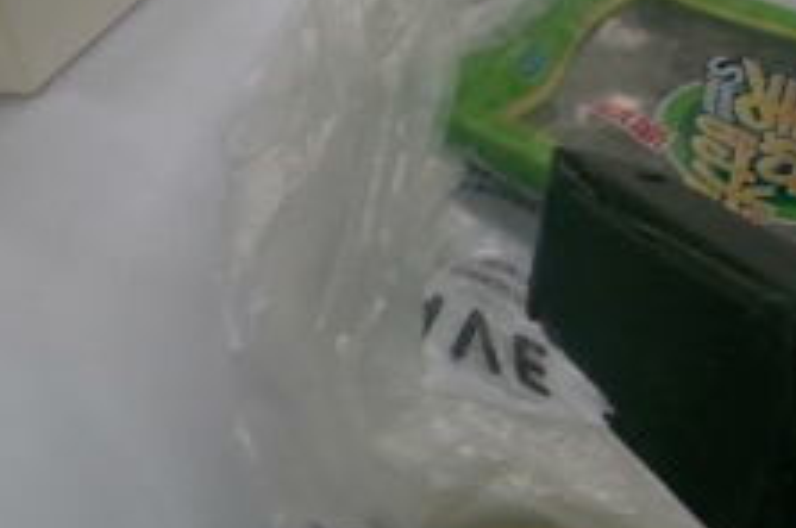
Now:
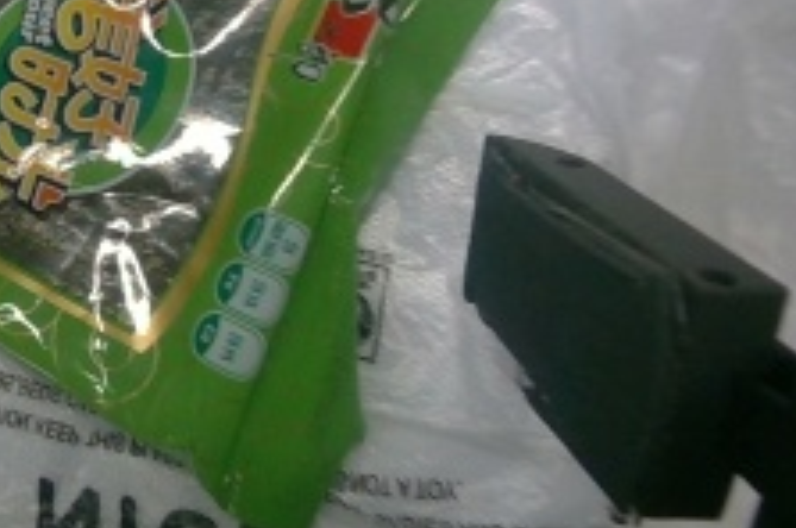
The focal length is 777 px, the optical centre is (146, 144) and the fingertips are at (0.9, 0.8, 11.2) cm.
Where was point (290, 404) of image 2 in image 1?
out of view
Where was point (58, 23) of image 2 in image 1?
[738, 108]
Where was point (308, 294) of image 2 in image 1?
out of view
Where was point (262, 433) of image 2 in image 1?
out of view
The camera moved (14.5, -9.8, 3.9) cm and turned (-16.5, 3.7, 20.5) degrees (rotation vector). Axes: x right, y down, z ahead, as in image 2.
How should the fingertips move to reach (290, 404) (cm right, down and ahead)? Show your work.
Same point in image 1: out of view, so can't triangulate
Estimated depth ≈ 12.9 cm
Right of the camera = (x − centre x) × depth / focal length = (290 − 146) × 12.9 / 777 = 2.4 cm
Down from the camera = (y − centre y) × depth / focal length = (404 − 144) × 12.9 / 777 = 4.3 cm
From the fingertips = (right, down, depth) − fingertips = (2.4, 4.3, 12.9) − (0.9, 0.8, 11.2) = (1.5, 3.5, 1.7) cm
Between the fingers? no
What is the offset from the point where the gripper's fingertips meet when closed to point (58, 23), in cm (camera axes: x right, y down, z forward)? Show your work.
Same point in image 1: (738, 108)
Lens distortion: small
Corrected for the turn = (738, 108) rotated by (16.5, -3.7, -20.5) degrees = (622, -327)
Disparity in x = 622 − 58 = 564 px
Pixels from centre = 622 − 146 = 476 px
Depth = (focal length × move right − pixels from centre × move ahead) / disparity = (777 × 14.5 − 476 × 3.9) / 564 = (11266.5 − 1856.4) / 564 = 9410.1 / 564 = 16.7 cm
Right of the camera = (x − centre x) × depth / focal length = (58 − 146) × 16.7 / 777 = -1.9 cm
Down from the camera = (y − centre y) × depth / focal length = (23 − 144) × 16.7 / 777 = -2.6 cm
From the fingertips = (right, down, depth) − fingertips = (-1.9, -2.6, 16.7) − (0.9, 0.8, 11.2) = (-2.8, -3.4, 5.5) cm
Between the fingers? no
